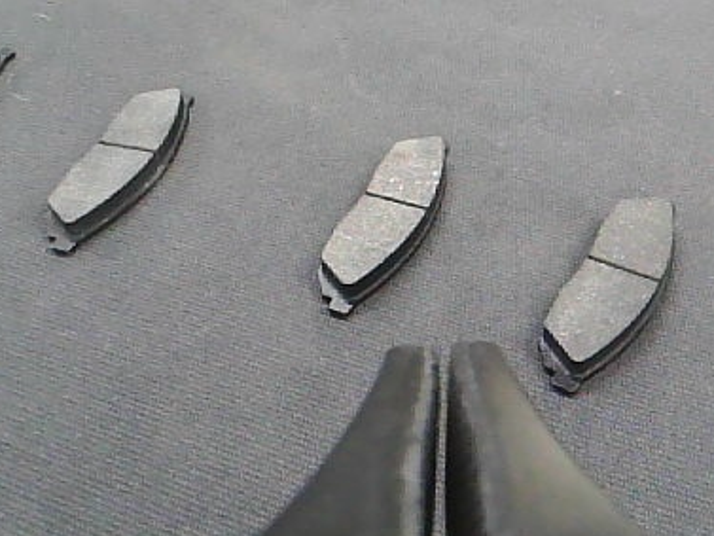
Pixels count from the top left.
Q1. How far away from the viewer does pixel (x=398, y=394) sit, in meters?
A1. 0.104 m

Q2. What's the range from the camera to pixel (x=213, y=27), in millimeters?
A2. 560 mm

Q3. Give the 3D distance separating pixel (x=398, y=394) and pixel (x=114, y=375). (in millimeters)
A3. 315 mm

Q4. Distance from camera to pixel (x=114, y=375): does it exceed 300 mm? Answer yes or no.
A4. Yes

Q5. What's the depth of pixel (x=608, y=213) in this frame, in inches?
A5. 17.1 in

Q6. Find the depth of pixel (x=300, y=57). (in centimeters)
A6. 53.3 cm

